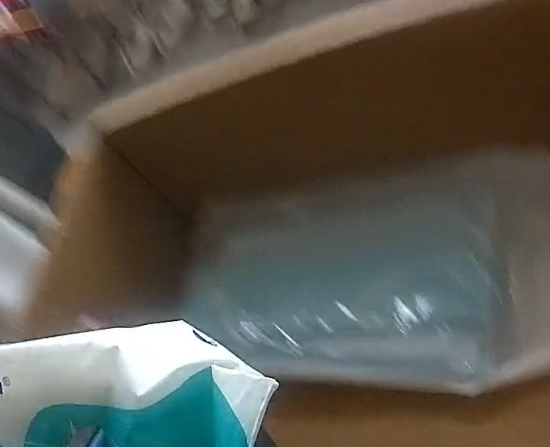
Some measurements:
Query: I need to know which is nearer the camera, the point at (303,73) or the point at (428,19).
A. the point at (428,19)
B. the point at (303,73)
Result: A
Query: How much extra distance from the camera does the point at (224,24) have compared with the point at (342,354)?
A. 4.651 m
B. 2.508 m
C. 1.352 m
D. 8.626 m
Result: C
Query: What's the distance from my viewpoint to the point at (134,117)?
A. 0.315 m
B. 0.193 m
C. 0.073 m
D. 0.119 m
Result: A
Query: is the point at (110,372) more distant from the lens than the point at (441,250)
A. No
B. Yes
Result: A
Query: What's the distance between the point at (303,73) and the point at (110,372)?
A. 0.093 m
B. 0.347 m
C. 0.180 m
D. 0.671 m
Result: C
